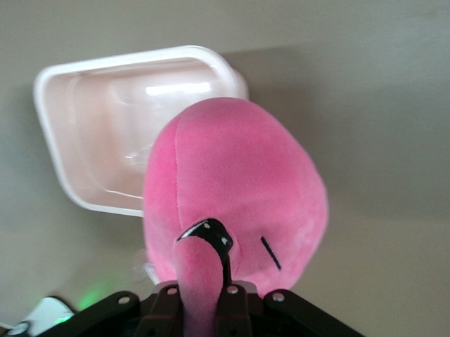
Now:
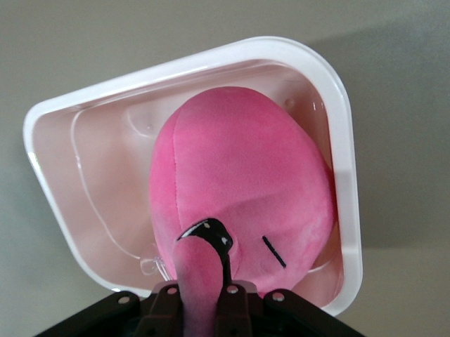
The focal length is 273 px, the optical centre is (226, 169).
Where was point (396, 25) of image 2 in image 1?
[293, 46]
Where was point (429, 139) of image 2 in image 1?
[311, 122]
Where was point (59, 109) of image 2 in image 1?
[67, 73]
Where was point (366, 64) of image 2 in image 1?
[276, 68]
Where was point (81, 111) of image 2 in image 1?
[80, 77]
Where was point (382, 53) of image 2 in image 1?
[285, 62]
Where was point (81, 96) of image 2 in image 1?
[84, 66]
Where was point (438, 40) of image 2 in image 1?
[315, 59]
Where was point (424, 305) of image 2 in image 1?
hidden
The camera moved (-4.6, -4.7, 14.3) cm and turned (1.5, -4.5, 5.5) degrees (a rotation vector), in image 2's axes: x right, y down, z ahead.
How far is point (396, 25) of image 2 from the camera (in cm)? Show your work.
Match in image 1: (293, 46)
Lens distortion: small
Corrected for the turn = (293, 46) rotated by (-1.5, 4.5, -5.5) degrees = (303, 45)
Disparity in x = 303 - 396 = -93 px
Pixels from centre = 303 - 226 = 77 px
Depth = (focal length * move right - pixels from centre * move ahead) / disparity = (273 * (-4.6) - 77 * 14.3) / (-93) = (-1255.8 - 1101.1) / (-93) = -2356.9 / (-93) = 25.3 cm
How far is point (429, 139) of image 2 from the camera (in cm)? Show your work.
Match in image 1: (311, 122)
Lens distortion: small
Corrected for the turn = (311, 122) rotated by (-1.5, 4.5, -5.5) degrees = (330, 119)
Disparity in x = 330 - 429 = -99 px
Pixels from centre = 330 - 226 = 104 px
Depth = (focal length * move right - pixels from centre * move ahead) / disparity = (273 * (-4.6) - 104 * 14.3) / (-99) = (-1255.8 - 1487.2) / (-99) = -2743 / (-99) = 27.7 cm
